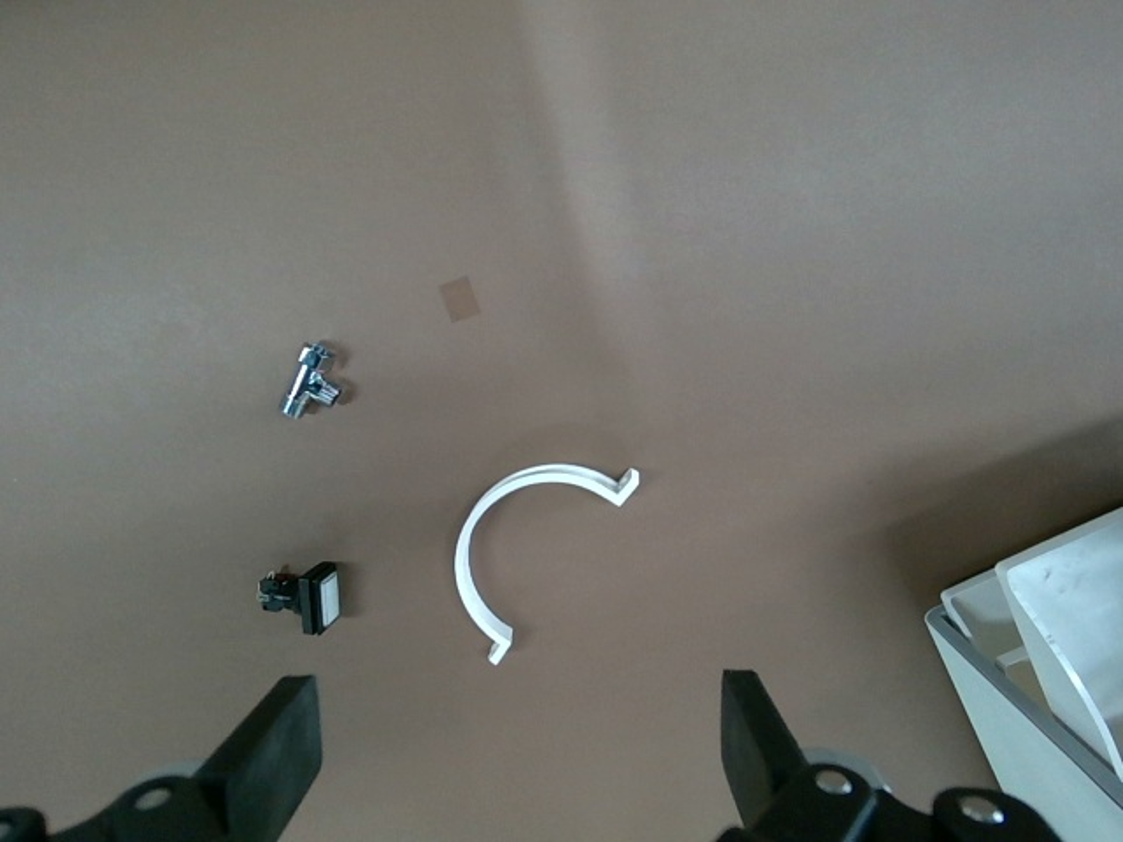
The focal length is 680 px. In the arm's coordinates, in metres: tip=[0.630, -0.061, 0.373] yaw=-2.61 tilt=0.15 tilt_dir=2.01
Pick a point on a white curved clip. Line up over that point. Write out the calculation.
White curved clip: pixel (571, 474)
Spot straight below the gripper: (560, 394)
Gap right in the image ≈ 0.007 m
Gap up in the image ≈ -0.061 m
Image right, in the arm's axes = (cos(yaw), sin(yaw)) = (cos(-2.61), sin(-2.61)) = (-0.862, -0.507)
Image up, in the arm's axes = (-sin(yaw), cos(yaw)) = (0.507, -0.862)
Move = gap right × image right + gap up × image up = 0.007 × (-0.862, -0.507) + (-0.061) × (0.507, -0.862) = (-0.037, 0.049) m
New position = tip + move = (0.630, -0.061) + (-0.037, 0.049) = (0.593, -0.012) m
Distance to move = √((-0.037)² + 0.049²) = 0.061 m
Lined up before the move (within 0.02 m)? 0.061 ≥ 0.02, so no
